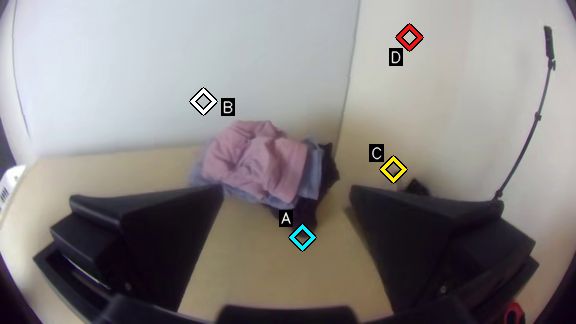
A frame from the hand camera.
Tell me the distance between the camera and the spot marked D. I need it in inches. About 29.8 inches from the camera.
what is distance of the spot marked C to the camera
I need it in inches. Somewhere near 49.5 inches.
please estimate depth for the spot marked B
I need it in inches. Estimated at 27.8 inches.
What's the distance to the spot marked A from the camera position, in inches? Around 14.0 inches.
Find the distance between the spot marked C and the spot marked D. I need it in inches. It's about 33.7 inches.
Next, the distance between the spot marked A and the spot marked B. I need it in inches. Approximately 23.0 inches.
